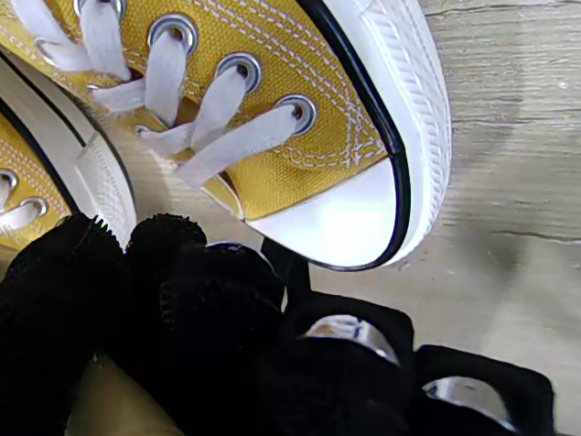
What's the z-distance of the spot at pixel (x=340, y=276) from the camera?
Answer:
27.7 cm from the camera.
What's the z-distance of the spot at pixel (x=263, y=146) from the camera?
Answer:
13.9 cm from the camera.
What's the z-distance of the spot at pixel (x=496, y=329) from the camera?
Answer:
29.0 cm from the camera.
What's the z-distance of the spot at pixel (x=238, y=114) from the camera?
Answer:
13.1 cm from the camera.
